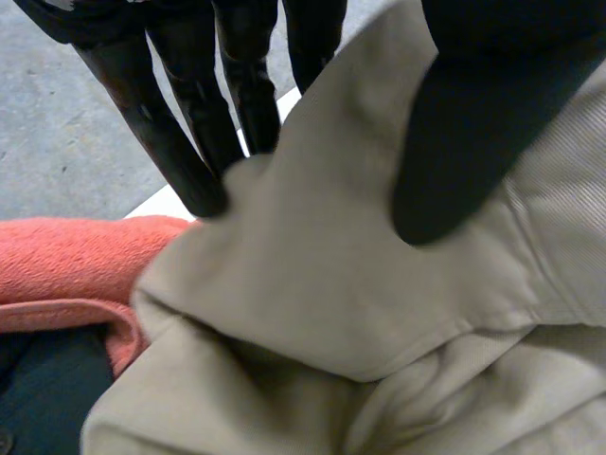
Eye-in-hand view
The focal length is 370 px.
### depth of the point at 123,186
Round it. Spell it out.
Fifty-five centimetres.

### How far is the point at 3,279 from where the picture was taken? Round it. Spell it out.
Nineteen centimetres.

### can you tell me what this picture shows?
black robot fingers are reaching over a crumpled beige cloth, with a coral towel-like cloth and some dark fabric at the left.

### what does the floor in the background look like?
grey, speckled concrete

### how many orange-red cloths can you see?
there's one orange-red cloth.

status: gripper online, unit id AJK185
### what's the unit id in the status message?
the unit id is AJK185.

